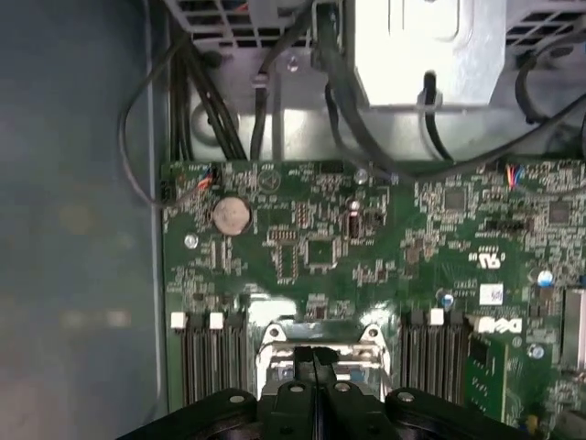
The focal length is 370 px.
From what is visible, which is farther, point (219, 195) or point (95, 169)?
point (219, 195)

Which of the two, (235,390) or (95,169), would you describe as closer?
(235,390)

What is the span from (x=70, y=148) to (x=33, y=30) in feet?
0.12

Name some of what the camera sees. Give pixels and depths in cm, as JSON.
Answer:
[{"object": "green motherboard", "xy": [311, 247], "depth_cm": 20.3}]

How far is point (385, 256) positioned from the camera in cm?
20.3

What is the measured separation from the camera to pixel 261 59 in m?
0.21

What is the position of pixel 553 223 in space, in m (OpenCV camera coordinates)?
(0.146, 0.000, 0.199)

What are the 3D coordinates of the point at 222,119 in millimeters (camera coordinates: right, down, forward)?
(-39, -60, 208)

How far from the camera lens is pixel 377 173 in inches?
7.84

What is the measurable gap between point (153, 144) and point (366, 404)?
16.3 cm

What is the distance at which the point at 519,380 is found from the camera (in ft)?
0.68

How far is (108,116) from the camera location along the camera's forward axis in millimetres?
151

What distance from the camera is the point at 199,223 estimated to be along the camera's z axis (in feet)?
0.67

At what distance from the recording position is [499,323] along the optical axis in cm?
20.4

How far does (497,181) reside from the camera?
0.651 feet

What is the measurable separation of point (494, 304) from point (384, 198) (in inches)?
3.44

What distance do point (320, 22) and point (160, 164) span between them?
0.382 ft

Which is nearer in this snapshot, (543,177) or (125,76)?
(125,76)
